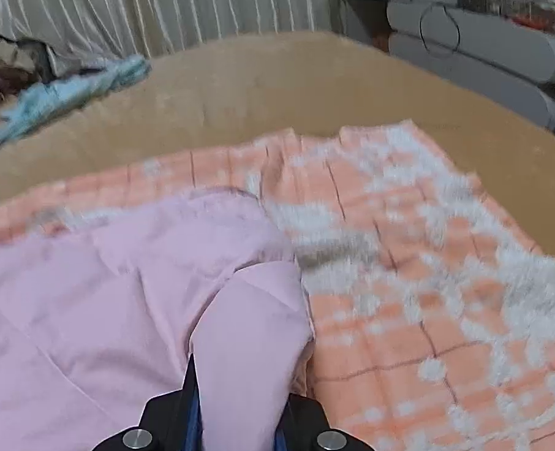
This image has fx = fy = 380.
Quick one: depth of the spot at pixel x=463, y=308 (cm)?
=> 23 cm.
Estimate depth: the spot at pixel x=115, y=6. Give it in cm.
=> 194 cm.
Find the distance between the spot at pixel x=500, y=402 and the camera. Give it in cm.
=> 17 cm.
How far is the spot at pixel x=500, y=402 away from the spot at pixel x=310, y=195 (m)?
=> 0.23 m.
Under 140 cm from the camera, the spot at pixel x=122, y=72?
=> Yep.
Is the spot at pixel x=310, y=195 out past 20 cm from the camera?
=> Yep.
